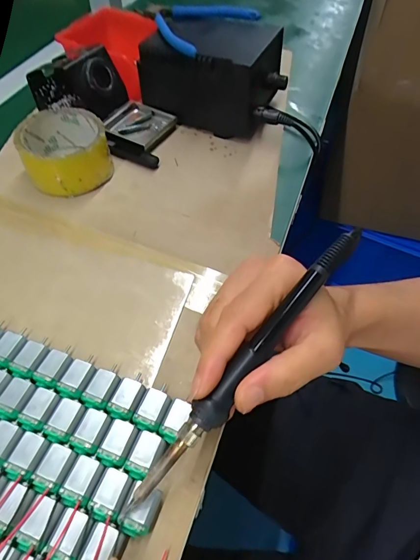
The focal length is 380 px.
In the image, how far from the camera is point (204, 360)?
219mm

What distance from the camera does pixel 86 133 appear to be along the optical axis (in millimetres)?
410

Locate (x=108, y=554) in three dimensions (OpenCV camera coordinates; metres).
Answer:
(-0.055, 0.150, 0.208)

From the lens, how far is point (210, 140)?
1.472 feet

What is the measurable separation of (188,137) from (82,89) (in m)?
0.12

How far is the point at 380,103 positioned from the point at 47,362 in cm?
77.0

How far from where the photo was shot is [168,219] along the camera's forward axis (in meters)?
0.37

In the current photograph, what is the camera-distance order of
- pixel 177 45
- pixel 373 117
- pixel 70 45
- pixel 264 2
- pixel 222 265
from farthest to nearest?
1. pixel 373 117
2. pixel 264 2
3. pixel 70 45
4. pixel 177 45
5. pixel 222 265

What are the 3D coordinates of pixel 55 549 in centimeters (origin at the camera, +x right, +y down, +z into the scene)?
(-8.4, 14.8, 20.9)

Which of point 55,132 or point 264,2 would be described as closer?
point 55,132

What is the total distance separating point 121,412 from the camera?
25.2 centimetres

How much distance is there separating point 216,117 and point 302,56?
0.25m

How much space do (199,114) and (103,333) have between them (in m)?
0.28

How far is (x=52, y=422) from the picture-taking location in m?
0.25

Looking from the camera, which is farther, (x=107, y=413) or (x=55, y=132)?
(x=55, y=132)

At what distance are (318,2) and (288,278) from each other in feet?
2.15

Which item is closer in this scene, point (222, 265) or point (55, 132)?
point (222, 265)

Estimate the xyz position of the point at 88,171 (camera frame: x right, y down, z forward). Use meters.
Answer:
(-0.118, -0.105, 0.372)

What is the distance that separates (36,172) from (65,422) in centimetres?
24.1

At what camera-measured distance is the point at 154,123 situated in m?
0.45

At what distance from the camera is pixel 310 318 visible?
0.24 m

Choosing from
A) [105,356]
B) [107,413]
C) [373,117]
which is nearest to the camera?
[107,413]

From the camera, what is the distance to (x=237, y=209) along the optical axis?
38.2 cm
